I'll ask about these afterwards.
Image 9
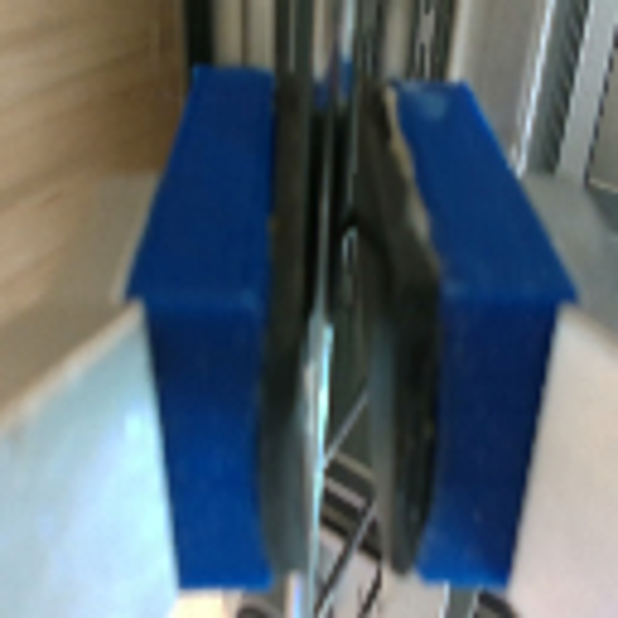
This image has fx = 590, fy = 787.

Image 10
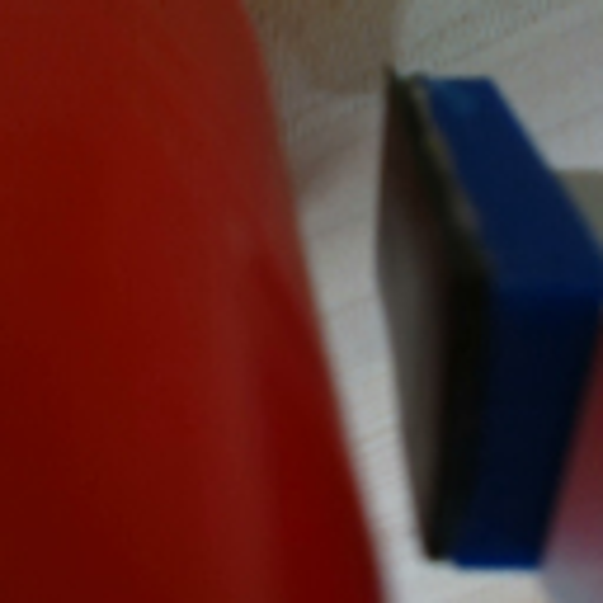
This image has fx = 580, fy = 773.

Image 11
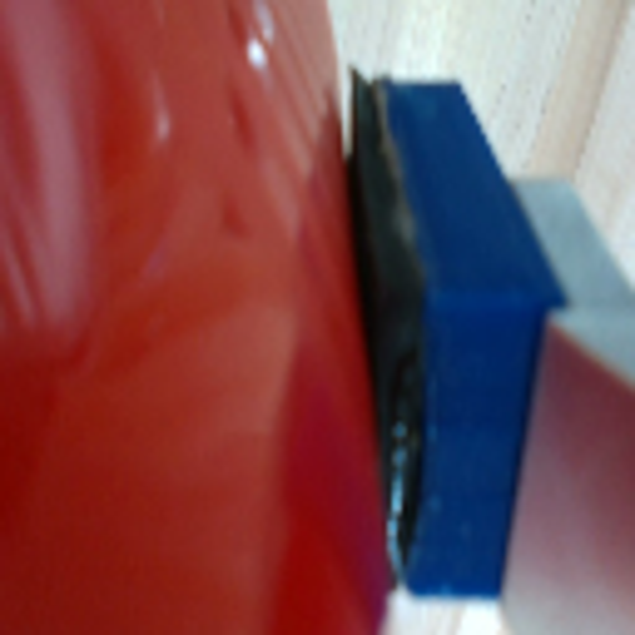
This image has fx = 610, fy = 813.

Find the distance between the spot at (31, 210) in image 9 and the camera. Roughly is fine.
Approx. 15 centimeters

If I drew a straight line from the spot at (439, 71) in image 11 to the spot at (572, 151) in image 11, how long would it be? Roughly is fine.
Approx. 10 centimeters

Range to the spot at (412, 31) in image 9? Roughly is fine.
Approx. 26 centimeters

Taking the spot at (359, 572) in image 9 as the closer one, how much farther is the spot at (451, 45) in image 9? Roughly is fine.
Approx. 4 centimeters

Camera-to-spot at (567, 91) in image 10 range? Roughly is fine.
Approx. 9 centimeters

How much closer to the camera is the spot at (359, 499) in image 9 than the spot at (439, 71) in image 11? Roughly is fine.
15 centimeters

